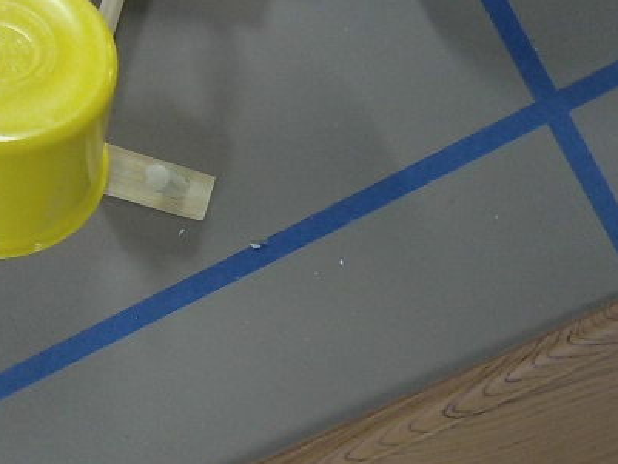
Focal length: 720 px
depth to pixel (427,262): 29.6 cm
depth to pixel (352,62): 29.9 cm
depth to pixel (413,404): 28.4 cm
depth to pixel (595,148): 30.1 cm
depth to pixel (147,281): 29.2 cm
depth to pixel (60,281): 29.1 cm
